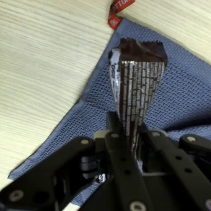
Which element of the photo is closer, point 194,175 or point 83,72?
point 194,175

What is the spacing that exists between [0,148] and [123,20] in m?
0.278

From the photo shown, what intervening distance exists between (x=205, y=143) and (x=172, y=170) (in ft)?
0.135

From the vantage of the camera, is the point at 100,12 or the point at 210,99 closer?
the point at 100,12

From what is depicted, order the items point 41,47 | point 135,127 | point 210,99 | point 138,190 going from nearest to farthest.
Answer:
1. point 138,190
2. point 135,127
3. point 41,47
4. point 210,99

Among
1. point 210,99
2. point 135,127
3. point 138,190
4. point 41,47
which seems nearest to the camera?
point 138,190

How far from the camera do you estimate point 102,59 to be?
0.238 m

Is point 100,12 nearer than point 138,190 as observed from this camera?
No

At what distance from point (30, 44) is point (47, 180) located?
0.183 m

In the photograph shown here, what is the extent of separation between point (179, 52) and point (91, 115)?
128mm

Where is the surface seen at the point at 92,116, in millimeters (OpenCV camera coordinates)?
(-17, 14, 280)

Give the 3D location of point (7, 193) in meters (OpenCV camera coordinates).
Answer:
(-0.039, 0.035, 0.081)

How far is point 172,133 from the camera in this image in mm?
288

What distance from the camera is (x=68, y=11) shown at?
0.690ft

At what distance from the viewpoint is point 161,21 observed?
21.6 cm

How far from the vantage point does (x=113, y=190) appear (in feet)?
0.282

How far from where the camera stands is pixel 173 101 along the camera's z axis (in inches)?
10.68

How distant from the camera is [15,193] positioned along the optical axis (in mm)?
82

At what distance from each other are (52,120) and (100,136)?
0.586 feet

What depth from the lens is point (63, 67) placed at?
24.8cm

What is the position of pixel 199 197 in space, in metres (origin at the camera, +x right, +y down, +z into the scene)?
(0.032, 0.031, 0.077)

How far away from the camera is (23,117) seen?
0.297 meters

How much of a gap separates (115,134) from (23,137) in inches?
9.36
